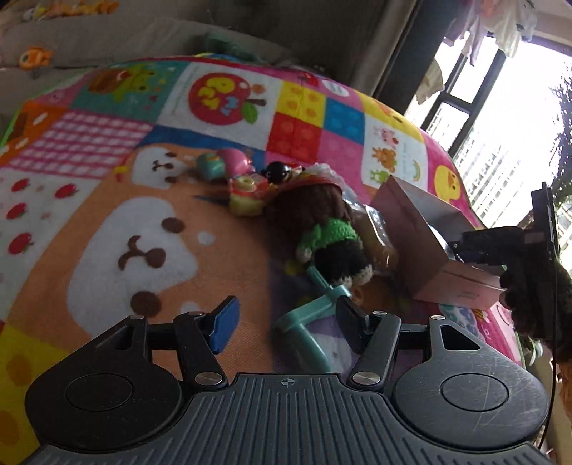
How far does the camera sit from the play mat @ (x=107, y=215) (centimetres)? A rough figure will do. ~21 cm.
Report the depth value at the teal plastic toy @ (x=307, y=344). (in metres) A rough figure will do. ~0.18 m.
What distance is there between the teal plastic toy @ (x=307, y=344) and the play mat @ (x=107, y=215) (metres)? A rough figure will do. ~0.21 m.
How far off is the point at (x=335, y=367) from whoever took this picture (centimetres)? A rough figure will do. ~19 cm.
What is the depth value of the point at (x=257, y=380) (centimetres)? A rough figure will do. ~6 cm.
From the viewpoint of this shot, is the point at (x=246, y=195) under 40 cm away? Yes.
